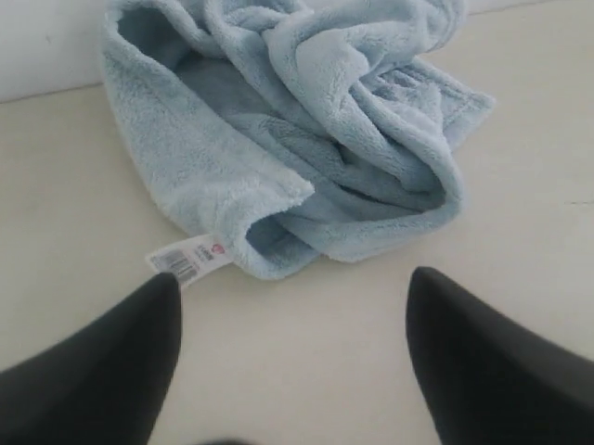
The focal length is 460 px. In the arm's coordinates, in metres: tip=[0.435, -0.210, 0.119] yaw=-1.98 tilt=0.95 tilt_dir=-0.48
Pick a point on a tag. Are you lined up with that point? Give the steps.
Tag: at (188, 257)
Spot straight below the gripper: (274, 409)
Gap right in the image ≈ -0.053 m
Gap up in the image ≈ 0.083 m
Image right, in the arm's axes = (cos(yaw), sin(yaw)) = (cos(-1.98), sin(-1.98)) = (-0.398, -0.917)
Image up, in the arm's axes = (-sin(yaw), cos(yaw)) = (0.917, -0.398)
Move = gap right × image right + gap up × image up = -0.053 × (-0.398, -0.917) + 0.083 × (0.917, -0.398) = (0.097, 0.016) m
Target = tip + move = (0.435, -0.210) + (0.097, 0.016) = (0.532, -0.194) m
Distance to move = √(0.097² + 0.016²) = 0.098 m
Lined up (within 0.02 m)? 0.098 ≥ 0.02, so no
